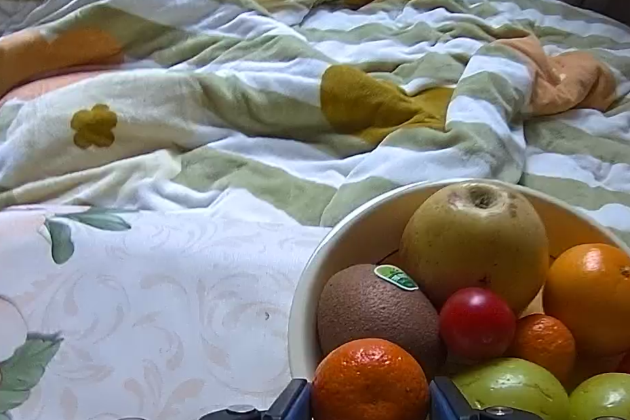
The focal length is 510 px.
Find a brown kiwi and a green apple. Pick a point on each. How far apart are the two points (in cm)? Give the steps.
Brown kiwi: at (361, 302), depth ≈ 21.1 cm
Green apple: at (508, 382), depth ≈ 18.1 cm
Difference across the image ≈ 6.2 cm
Depth difference = 21.1 − 18.1 = 3.0 cm
Total distance = √(difference across the image² + depth difference²) = √(6.2² + 3.0²) = 6.9 cm
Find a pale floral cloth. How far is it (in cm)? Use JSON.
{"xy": [67, 321], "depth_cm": 23.3}
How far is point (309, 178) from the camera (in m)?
0.572
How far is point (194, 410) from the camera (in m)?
0.217
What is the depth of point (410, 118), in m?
0.608
